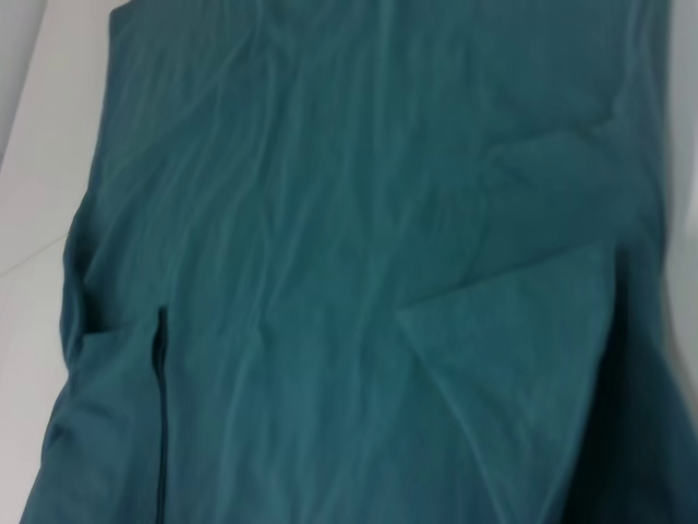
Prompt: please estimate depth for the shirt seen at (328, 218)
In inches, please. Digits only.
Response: 14.1

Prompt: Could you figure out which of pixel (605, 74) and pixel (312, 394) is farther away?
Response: pixel (312, 394)

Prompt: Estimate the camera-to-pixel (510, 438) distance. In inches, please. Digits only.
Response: 9.4

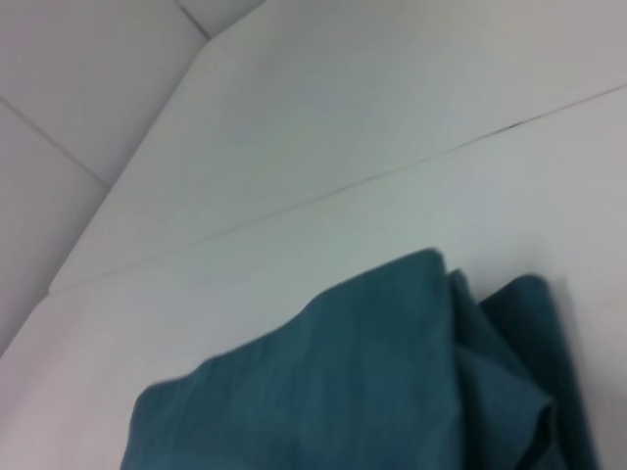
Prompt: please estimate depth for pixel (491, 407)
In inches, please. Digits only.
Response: 9.5

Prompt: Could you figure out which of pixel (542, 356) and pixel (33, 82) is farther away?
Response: pixel (33, 82)

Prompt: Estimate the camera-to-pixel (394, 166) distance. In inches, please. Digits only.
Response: 17.6

